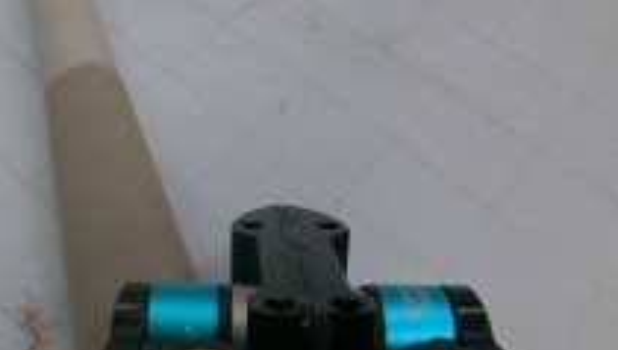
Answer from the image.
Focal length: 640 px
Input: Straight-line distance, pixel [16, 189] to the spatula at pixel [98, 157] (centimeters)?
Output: 2
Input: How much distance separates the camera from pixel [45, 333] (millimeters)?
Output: 104
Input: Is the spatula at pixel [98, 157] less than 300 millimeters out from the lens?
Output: yes
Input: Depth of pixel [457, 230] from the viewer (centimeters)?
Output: 13
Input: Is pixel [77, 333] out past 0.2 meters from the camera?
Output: no
